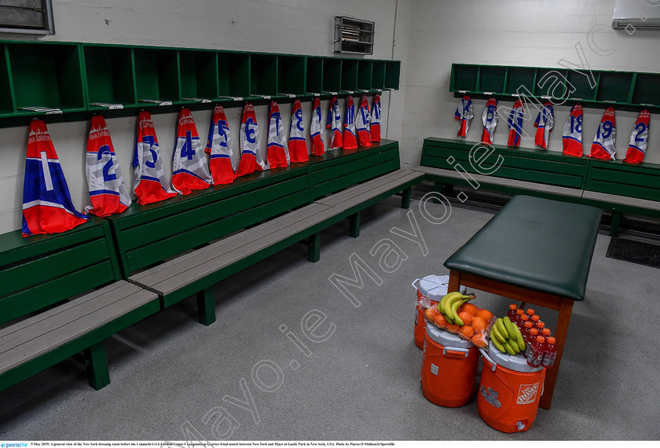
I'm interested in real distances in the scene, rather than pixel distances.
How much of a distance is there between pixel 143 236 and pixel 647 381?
3312 millimetres

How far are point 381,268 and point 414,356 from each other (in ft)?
4.73

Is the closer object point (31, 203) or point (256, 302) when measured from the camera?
point (31, 203)

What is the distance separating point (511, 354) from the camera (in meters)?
2.35

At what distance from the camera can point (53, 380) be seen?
273cm

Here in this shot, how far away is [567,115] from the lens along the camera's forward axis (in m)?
6.06

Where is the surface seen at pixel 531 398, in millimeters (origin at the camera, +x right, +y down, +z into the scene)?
(1009, 872, 2391)

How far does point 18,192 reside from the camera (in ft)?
9.33

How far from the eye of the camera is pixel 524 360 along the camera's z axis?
7.61 ft

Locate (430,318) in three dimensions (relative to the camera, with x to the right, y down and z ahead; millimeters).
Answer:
(536, 507, 2555)

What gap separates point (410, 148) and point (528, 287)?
5.03 m

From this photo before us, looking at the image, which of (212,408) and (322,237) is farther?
(322,237)

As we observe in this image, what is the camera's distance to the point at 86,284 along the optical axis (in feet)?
9.46

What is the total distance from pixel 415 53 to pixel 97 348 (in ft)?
19.3

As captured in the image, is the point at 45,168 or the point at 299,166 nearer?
the point at 45,168

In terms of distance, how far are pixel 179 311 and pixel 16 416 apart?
124 centimetres

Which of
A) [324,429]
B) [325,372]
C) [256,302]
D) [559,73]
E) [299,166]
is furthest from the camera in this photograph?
[559,73]

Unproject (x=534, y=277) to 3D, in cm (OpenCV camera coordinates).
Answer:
(107, 28, 249)

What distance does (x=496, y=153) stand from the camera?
6.35 metres

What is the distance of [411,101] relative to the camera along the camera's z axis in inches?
279

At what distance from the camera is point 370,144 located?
614 centimetres

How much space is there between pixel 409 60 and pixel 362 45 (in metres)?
1.40

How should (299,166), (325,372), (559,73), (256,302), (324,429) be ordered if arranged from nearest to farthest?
(324,429) < (325,372) < (256,302) < (299,166) < (559,73)
